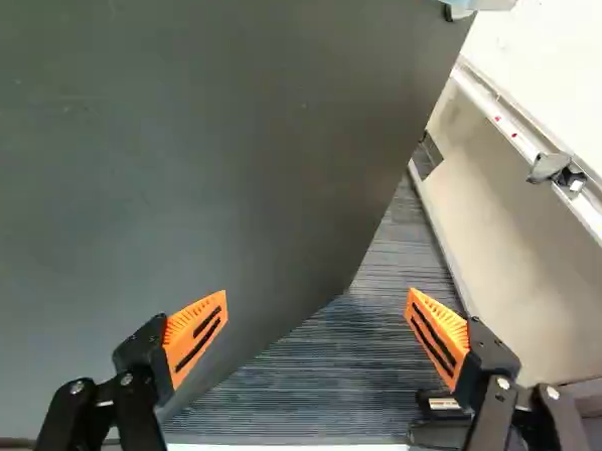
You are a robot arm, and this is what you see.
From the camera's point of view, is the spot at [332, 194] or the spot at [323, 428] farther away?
the spot at [323, 428]
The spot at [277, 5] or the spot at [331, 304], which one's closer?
the spot at [277, 5]
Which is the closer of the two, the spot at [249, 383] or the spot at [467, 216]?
the spot at [249, 383]
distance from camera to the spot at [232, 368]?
818 mm
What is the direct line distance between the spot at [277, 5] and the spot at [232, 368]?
944 mm
